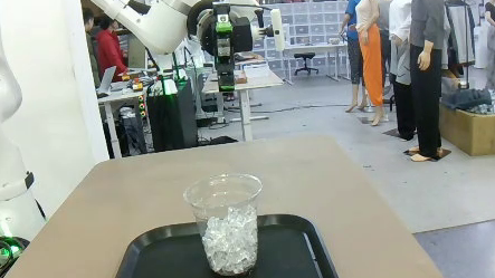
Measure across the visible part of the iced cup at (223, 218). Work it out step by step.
True span ≈ 11.7 cm
Edges: (223, 174), (223, 275)
Span in pixels = 275 − 174 = 101 px
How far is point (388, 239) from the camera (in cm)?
47.7
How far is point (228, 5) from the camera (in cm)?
66.0
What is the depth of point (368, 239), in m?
0.489
